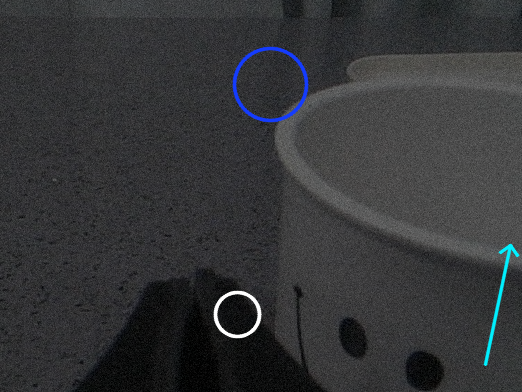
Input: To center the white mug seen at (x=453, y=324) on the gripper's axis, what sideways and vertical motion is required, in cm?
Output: Move the gripper 5 cm right and 0 cm up.
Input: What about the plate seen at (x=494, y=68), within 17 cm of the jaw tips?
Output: no
